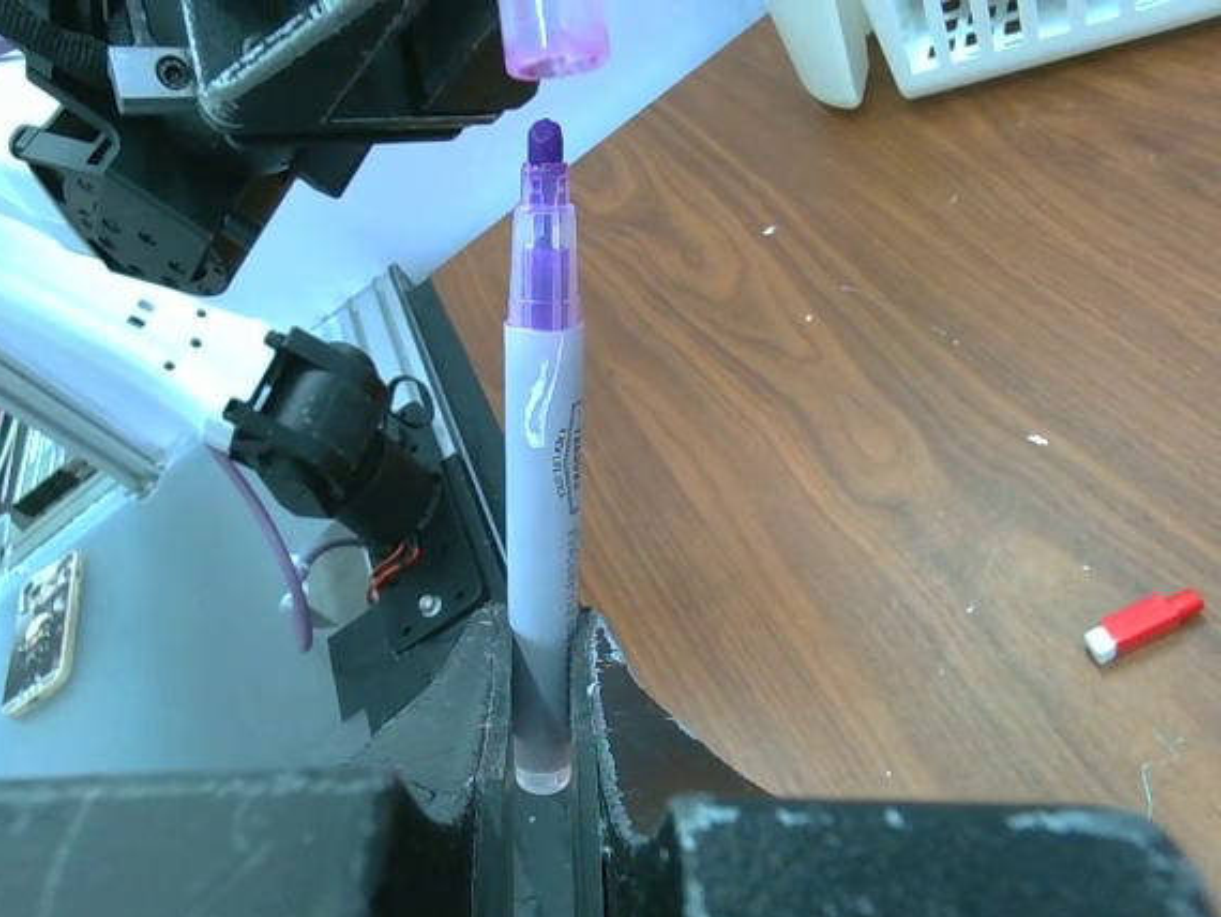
- Would you mind estimating how wide the thin purple pen is?
[A] 2.3 cm [B] 1.1 cm
- [B] 1.1 cm
- Compute the real length of the thin purple pen.
[A] 15.7 cm [B] 9.6 cm [C] 5.8 cm
- [B] 9.6 cm
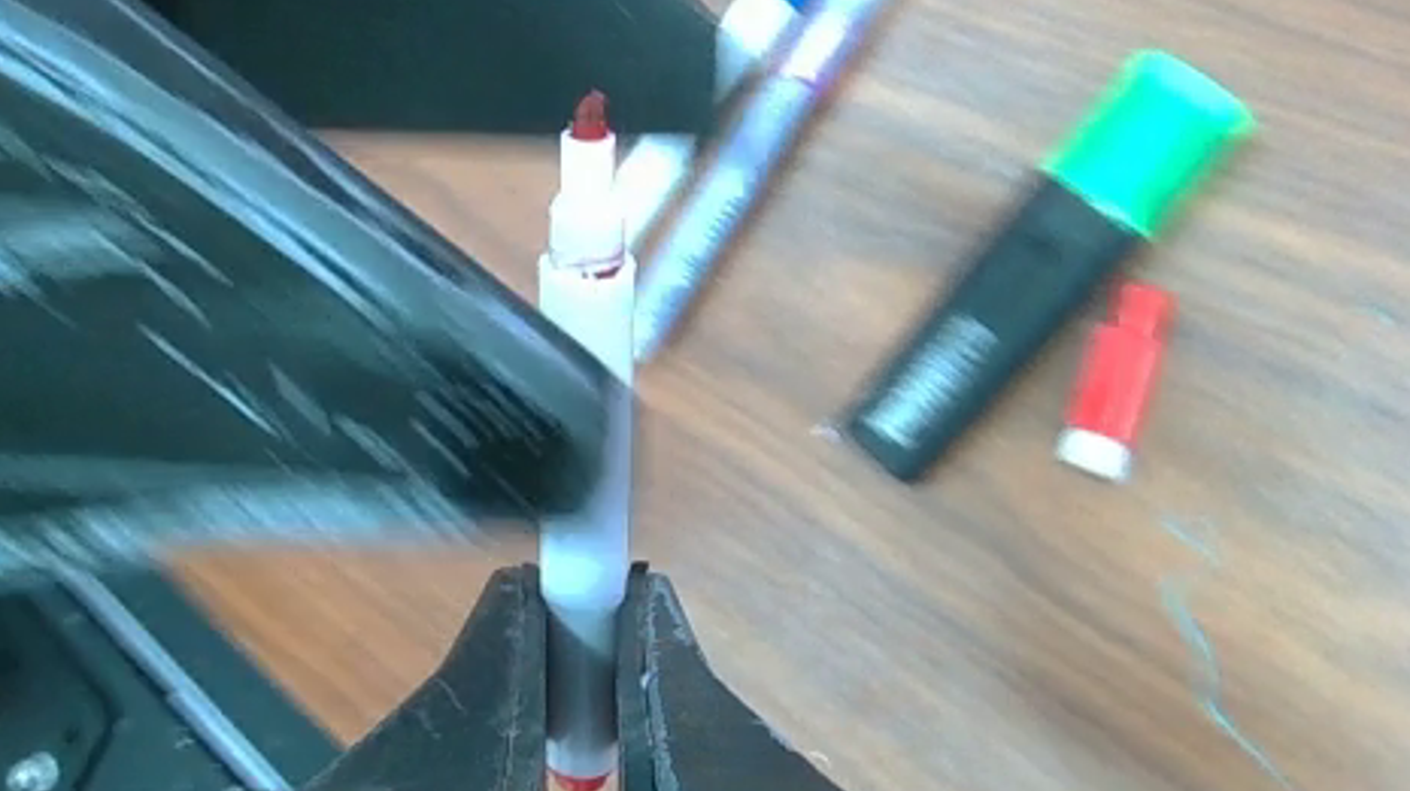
- Would you mind estimating how wide the small red cap is?
- 1.5 cm
- Compute the real length of the small red cap.
[A] 2.8 cm [B] 4.2 cm
- [B] 4.2 cm
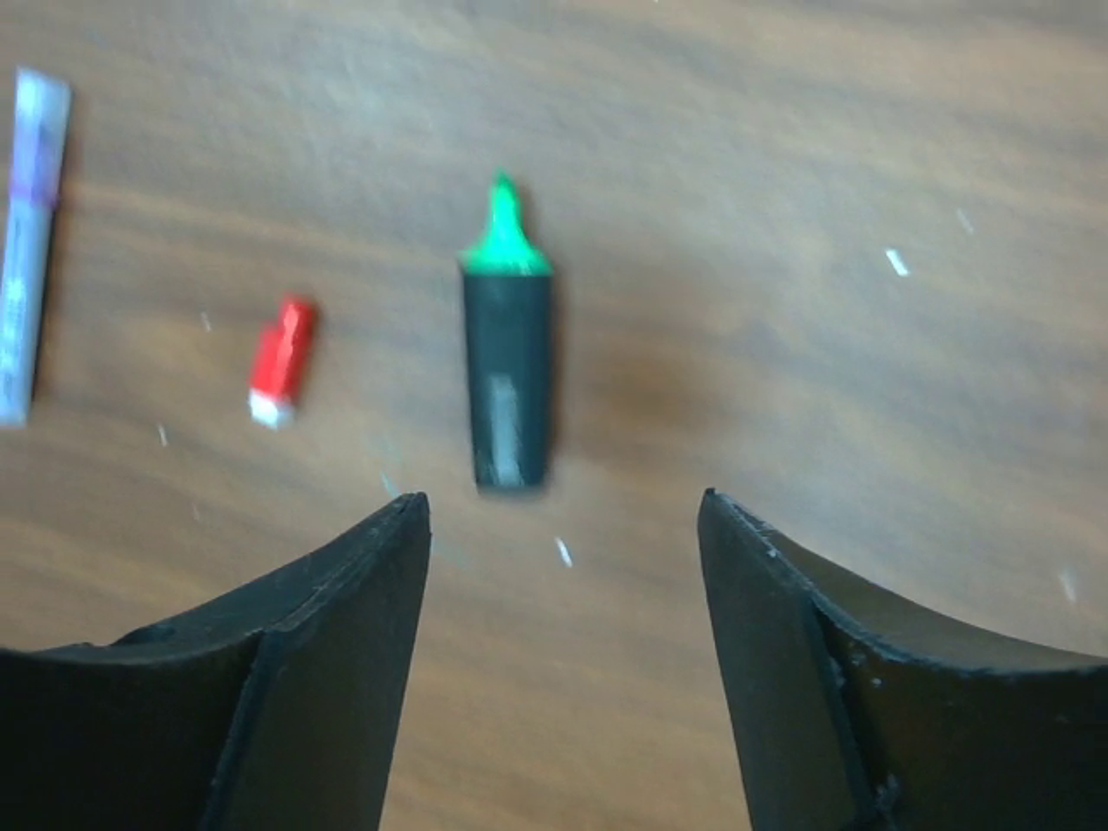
- Compute the real length of the red pen cap.
[A] 2.3 cm [B] 4.5 cm
- [B] 4.5 cm
